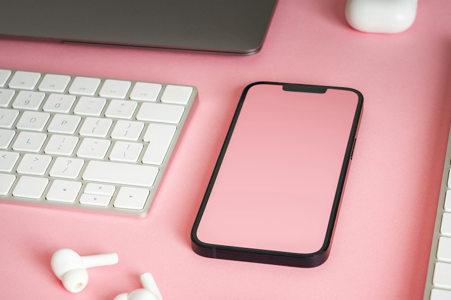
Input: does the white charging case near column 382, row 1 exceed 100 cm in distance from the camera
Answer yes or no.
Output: No.
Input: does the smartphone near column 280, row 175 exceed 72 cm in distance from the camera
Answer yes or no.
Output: No.
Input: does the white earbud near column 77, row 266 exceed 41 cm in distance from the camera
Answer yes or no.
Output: Yes.
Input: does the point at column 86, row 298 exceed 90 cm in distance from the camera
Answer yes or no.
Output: No.
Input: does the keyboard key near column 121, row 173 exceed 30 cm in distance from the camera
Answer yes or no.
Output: Yes.
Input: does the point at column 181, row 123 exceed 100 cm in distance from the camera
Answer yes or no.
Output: No.
